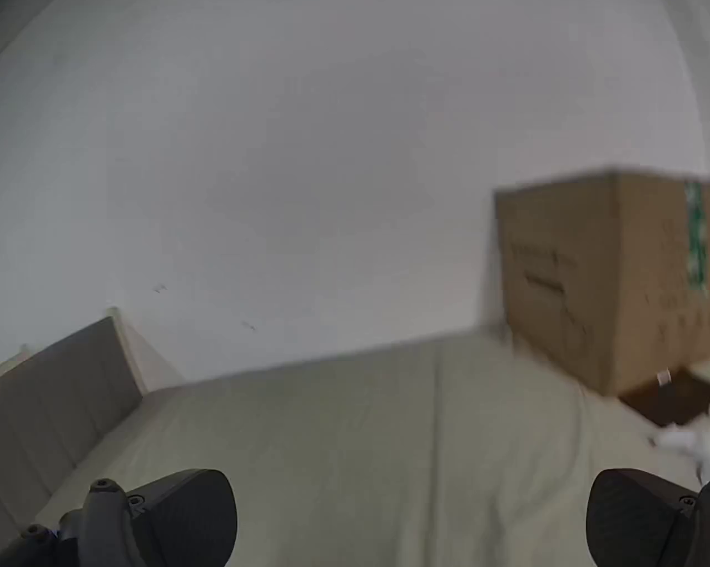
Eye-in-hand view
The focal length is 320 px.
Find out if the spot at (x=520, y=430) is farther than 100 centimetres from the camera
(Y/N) N
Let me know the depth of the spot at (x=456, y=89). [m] Roughly 0.853 metres from the viewpoint.
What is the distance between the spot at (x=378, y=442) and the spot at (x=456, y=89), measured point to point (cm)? Around 100.8 centimetres, point to point.
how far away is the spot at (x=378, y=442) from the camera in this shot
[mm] The depth is 551 millimetres.
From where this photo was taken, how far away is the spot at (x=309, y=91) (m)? 0.916 metres from the camera.
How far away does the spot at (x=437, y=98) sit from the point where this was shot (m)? Depth: 0.869 metres.
